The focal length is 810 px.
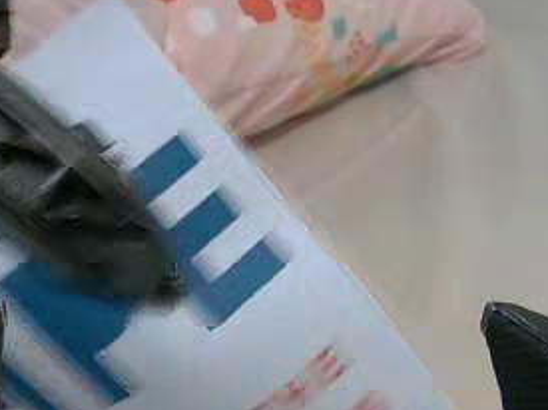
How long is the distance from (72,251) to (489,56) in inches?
22.34

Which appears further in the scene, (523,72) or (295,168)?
(523,72)

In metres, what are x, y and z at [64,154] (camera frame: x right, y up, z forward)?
(-0.042, 0.010, 0.156)

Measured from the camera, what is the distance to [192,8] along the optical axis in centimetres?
52.6

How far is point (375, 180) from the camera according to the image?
522 millimetres

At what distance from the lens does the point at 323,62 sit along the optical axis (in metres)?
0.592

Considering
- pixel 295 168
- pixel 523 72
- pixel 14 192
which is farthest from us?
pixel 523 72

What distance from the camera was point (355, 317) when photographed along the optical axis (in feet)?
0.618

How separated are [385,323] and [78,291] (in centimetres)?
7.2

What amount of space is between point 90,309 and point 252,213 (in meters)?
0.042

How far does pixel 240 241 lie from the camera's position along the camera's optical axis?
7.07 inches

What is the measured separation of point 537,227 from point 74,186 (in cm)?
35.1

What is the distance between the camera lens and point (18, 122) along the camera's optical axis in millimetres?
152

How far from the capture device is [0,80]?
153 millimetres

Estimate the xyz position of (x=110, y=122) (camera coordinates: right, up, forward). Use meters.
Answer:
(-0.035, 0.018, 0.167)

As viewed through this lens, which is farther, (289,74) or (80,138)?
(289,74)

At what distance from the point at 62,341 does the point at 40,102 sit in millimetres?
54

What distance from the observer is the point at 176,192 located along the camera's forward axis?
17.4 cm

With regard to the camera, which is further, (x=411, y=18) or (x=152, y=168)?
(x=411, y=18)

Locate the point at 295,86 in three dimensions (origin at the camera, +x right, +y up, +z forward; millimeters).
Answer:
(14, 84, 577)

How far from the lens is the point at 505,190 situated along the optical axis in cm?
49.8

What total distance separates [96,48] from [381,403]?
4.13 inches

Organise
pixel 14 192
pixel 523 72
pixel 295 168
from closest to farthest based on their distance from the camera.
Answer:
1. pixel 14 192
2. pixel 295 168
3. pixel 523 72
